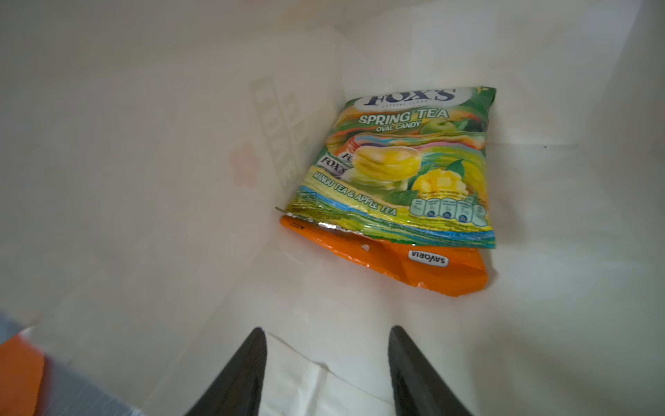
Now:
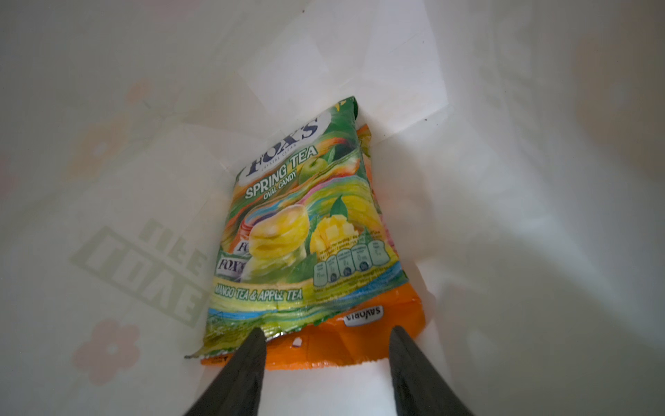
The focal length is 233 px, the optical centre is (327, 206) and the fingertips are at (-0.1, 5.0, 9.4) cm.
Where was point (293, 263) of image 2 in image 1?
[391, 189]
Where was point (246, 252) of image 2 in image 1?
[349, 162]
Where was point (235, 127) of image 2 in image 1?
[372, 57]
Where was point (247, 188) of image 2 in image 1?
[362, 115]
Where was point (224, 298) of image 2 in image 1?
[322, 184]
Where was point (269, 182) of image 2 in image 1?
[386, 120]
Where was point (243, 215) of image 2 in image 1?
[353, 133]
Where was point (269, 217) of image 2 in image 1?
[377, 146]
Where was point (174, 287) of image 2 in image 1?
[286, 154]
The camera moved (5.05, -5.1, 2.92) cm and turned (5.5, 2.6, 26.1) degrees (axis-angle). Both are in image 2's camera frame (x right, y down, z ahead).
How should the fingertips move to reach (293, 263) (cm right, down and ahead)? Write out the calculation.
In image 1: (391, 189)
Lens distortion: small
With the camera's turn undone = (391, 189) rotated by (-5.5, -2.6, -26.1) degrees = (371, 187)
Parallax in x = 371 - 293 = 78 px
Pixels from centre = 371 - 327 = 44 px
Depth = (focal length * move right - pixels from centre * move ahead) / parallax = (233 * 5.05 - 44 * 2.92) / 78 = (1176.65 - 128.48) / 78 = 1048.17 / 78 = 13.4 cm
Right of the camera: about -2.0 cm
Down from the camera: about 3.1 cm
Offset = (right, down, depth) - fingertips = (-2.0, 3.1, 13.4) - (-0.1, 5.0, 9.4) = (-1.9, -1.9, 4.0) cm
Would closing now pinch that exact spot? no
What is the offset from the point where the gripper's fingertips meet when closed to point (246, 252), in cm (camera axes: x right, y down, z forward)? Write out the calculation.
In image 1: (349, 162)
Lens distortion: small
With the camera's turn undone = (349, 162) rotated by (-5.5, -2.6, -26.1) degrees = (322, 181)
Parallax in x = 322 - 246 = 76 px
Pixels from centre = 322 - 327 = -5 px
Depth = (focal length * move right - pixels from centre * move ahead) / parallax = (233 * 5.05 - (-5) * 2.92) / 76 = (1176.65 - (-14.6)) / 76 = 1191.25 / 76 = 15.7 cm
Right of the camera: about -5.5 cm
Down from the camera: about 2.9 cm
Offset = (right, down, depth) - fingertips = (-5.5, 2.9, 15.7) - (-0.1, 5.0, 9.4) = (-5.4, -2.1, 6.3) cm
Would closing now pinch that exact spot? no
